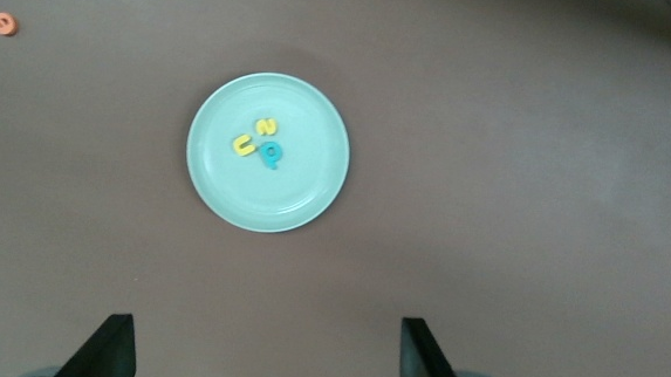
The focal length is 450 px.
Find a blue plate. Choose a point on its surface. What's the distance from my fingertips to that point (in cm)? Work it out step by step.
Where the fingertips would meet: at (271, 327), depth ≈ 16.4 cm
Blue plate: at (268, 151), depth ≈ 58.0 cm
Ahead = object depth − fingertip depth = 58.0 − 16.4 = 41.6 cm
Right of the fingertips ≈ -3.1 cm
Down from the fingertips ≈ -7.3 cm
Distance = √(ahead² + right² + down²) = √(41.6² + (-3.1)² + (-7.3)²) = 42.3 cm
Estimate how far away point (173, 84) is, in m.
0.57
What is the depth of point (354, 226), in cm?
60.3
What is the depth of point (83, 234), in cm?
59.9
